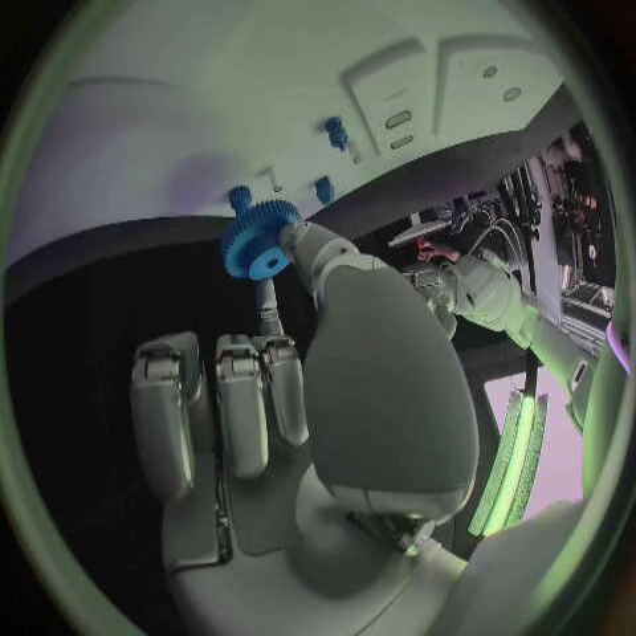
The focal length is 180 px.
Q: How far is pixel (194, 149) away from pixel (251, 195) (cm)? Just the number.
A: 7.6
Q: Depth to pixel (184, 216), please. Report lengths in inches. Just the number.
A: 5.7
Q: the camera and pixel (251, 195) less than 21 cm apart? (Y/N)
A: Y
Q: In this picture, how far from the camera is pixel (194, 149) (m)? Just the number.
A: 0.082
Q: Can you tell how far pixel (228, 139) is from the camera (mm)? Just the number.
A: 90
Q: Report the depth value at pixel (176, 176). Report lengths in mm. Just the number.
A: 94
